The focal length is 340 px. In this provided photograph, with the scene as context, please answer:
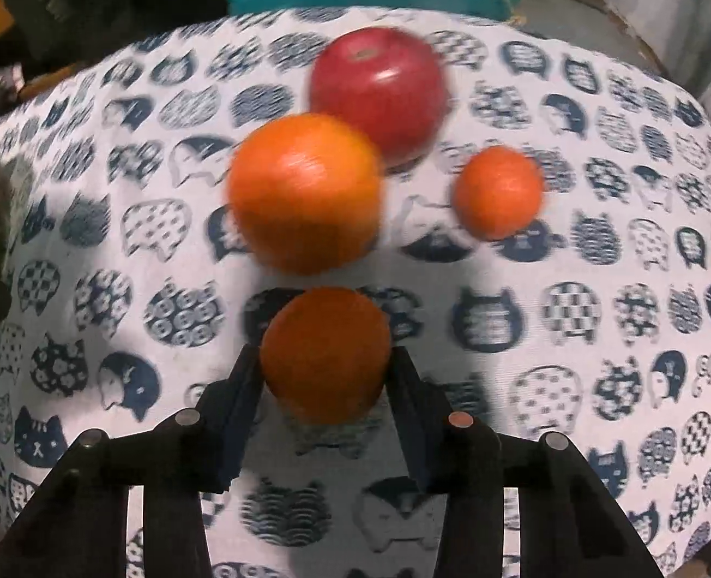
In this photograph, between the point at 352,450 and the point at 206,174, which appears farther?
the point at 206,174

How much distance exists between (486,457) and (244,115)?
8.13 inches

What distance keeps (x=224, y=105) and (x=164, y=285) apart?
12.0cm

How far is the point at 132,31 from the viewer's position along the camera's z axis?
34.5cm

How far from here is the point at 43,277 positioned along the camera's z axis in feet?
0.446

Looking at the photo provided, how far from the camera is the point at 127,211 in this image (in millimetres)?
157

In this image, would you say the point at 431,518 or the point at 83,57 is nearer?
the point at 431,518

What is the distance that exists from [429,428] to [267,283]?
108 millimetres

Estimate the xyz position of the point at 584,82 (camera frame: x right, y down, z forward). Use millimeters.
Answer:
(179, -150, 174)

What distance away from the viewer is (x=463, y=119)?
179 millimetres

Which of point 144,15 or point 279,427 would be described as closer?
point 279,427

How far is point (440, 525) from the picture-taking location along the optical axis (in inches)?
4.65

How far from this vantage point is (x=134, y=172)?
0.164 m

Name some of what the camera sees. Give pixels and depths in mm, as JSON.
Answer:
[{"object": "cat-print tablecloth", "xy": [584, 333], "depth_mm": 148}, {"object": "small orange", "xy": [327, 355], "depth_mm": 95}, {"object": "red apple", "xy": [379, 88], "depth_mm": 121}]

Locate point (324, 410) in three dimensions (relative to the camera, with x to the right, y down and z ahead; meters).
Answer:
(-0.009, 0.036, 0.096)

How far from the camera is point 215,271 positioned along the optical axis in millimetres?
156

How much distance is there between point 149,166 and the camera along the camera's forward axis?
0.166m

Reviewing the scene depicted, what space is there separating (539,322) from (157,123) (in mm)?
256
